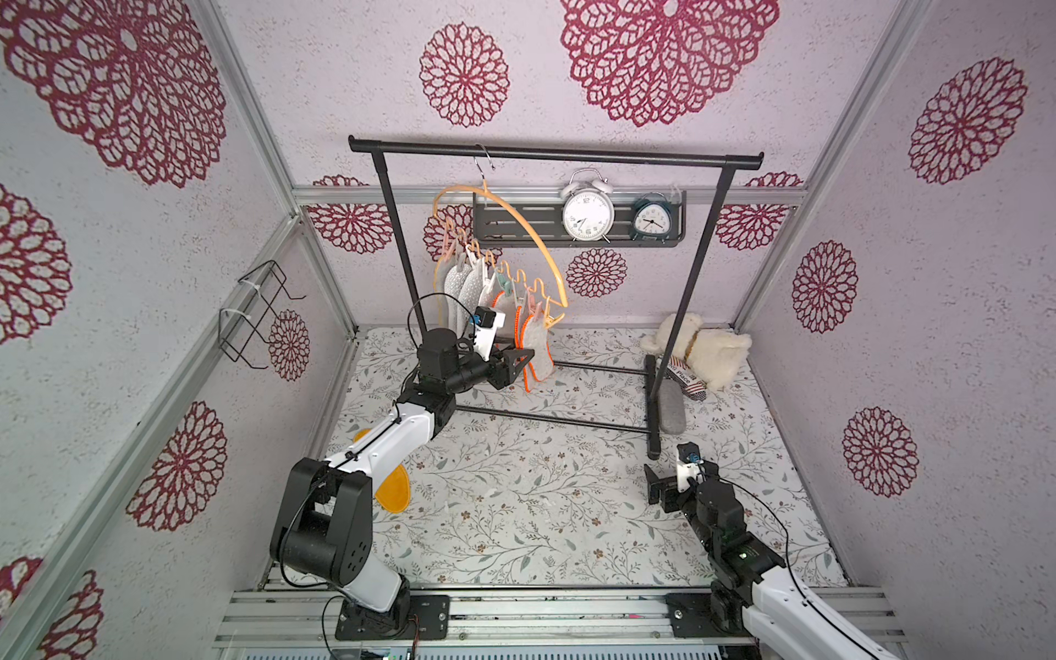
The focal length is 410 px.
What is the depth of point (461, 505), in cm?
89.6
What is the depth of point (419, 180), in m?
0.933
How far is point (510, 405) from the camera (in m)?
1.067
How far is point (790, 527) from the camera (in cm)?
86.2
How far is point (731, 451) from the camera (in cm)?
97.7
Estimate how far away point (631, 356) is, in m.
1.170
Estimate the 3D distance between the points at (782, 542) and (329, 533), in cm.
86.3
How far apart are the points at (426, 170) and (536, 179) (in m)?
0.249
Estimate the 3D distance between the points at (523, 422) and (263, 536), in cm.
64.0
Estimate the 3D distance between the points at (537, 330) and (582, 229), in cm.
28.3
